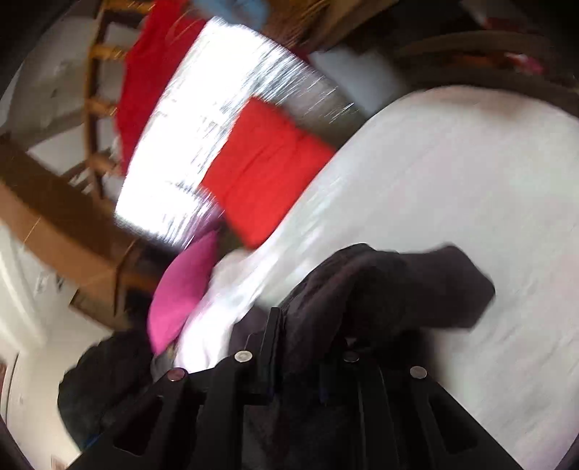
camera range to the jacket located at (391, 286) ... 109 millimeters
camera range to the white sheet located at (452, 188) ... 188 millimeters
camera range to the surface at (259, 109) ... 596 millimeters
